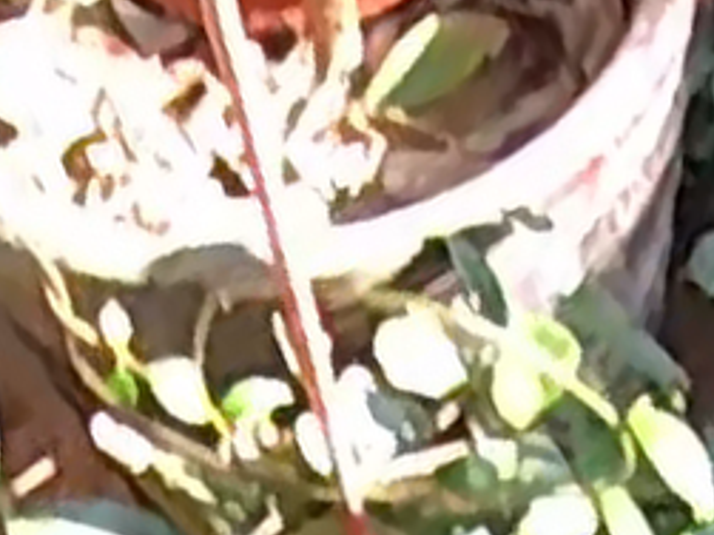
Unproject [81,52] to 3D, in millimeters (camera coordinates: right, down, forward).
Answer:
(-112, -88, 841)

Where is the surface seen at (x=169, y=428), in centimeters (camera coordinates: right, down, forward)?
(-5.6, 4.8, 62.0)

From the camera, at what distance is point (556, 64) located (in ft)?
2.750

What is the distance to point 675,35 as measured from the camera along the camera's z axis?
75.3 centimetres

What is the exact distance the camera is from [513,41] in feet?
2.780

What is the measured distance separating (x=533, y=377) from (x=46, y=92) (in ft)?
0.977

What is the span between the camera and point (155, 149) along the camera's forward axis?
0.818 metres

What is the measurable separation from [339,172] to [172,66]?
0.093m

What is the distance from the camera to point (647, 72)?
74.6 cm

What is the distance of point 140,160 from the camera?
2.676 feet

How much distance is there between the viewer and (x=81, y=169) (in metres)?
0.806

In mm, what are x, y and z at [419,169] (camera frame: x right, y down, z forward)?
(25, -39, 796)

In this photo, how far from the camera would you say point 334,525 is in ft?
2.025

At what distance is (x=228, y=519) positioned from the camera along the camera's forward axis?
2.001 feet

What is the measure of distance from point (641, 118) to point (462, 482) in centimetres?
20.9

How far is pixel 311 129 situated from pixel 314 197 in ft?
0.152
